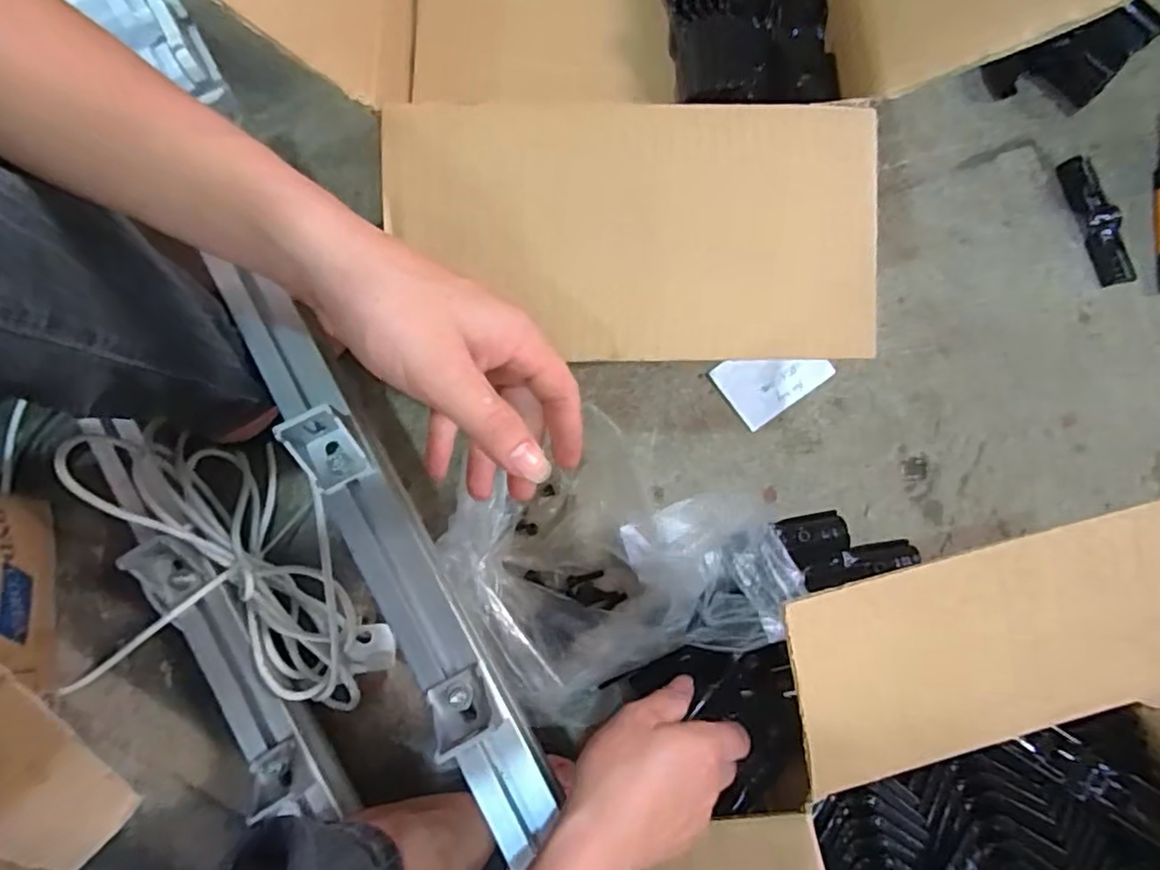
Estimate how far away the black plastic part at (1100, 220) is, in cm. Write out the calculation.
Opposite edges: (1073, 156), (1124, 283)
Physical span ≈ 13.0 cm
Span in pixels = √((1124 − 1073)² + (283 − 156)²) = 137 px
Focal length ≈ 670 px
Depth = focal length × physical span / span in pixels = 670 × 13.0 / 137 = 63.6 cm
